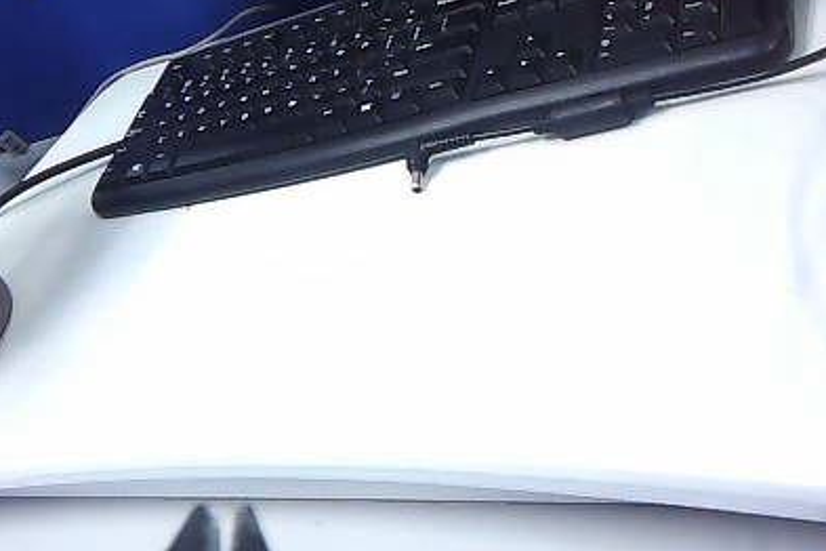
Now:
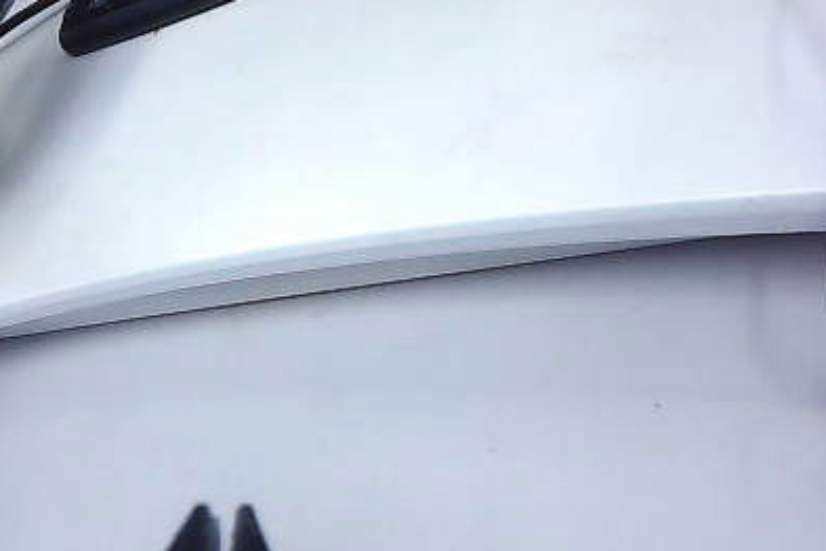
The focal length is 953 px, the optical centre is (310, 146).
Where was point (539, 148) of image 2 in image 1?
[561, 394]
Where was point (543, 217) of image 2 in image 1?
[562, 466]
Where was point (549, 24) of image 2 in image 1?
[576, 271]
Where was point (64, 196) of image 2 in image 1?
[78, 361]
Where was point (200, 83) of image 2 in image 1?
[228, 267]
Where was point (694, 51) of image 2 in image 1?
[714, 324]
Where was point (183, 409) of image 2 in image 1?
out of view
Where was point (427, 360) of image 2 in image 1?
out of view
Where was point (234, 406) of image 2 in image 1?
out of view
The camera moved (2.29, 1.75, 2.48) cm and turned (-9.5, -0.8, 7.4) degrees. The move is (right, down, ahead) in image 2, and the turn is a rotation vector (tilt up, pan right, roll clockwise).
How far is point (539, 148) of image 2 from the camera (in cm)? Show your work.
Same point in image 1: (561, 394)
Lens distortion: small
Corrected for the turn = (561, 394) rotated by (9.5, 0.8, -7.4) degrees = (588, 198)
Parallax in y = 198 - 148 = 50 px
Pixels from centre = 198 - 146 = 52 px
Depth = (focal length * move down - pixels from centre * move ahead) / parallax = (953 * 1.75 - 52 * 2.48) / 50 = (1667.75 - 128.96) / 50 = 1538.79 / 50 = 30.8 cm
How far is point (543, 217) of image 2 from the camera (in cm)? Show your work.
Same point in image 1: (562, 466)
Lens distortion: small
Corrected for the turn = (562, 466) rotated by (9.5, 0.8, -7.4) degrees = (594, 265)
Parallax in x = 594 - 543 = 51 px
Pixels from centre = 594 - 310 = 284 px
Depth = (focal length * move right - pixels from centre * move ahead) / parallax = (953 * 2.29 - 284 * 2.48) / 51 = (2182.37 - 704.32) / 51 = 1478.05 / 51 = 29.0 cm
